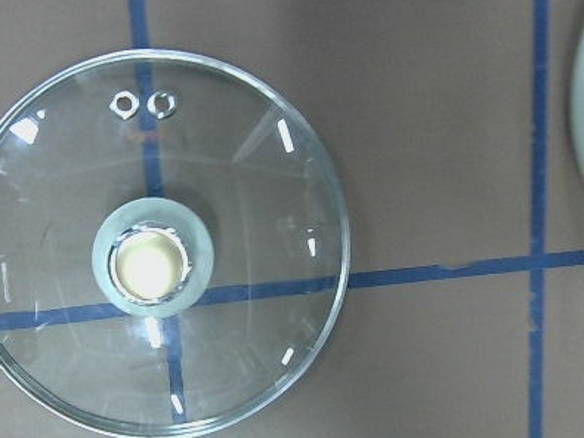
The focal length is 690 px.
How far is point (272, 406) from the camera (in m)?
0.452
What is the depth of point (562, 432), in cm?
47.0
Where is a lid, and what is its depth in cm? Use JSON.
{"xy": [154, 227], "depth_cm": 36.7}
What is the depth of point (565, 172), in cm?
43.4
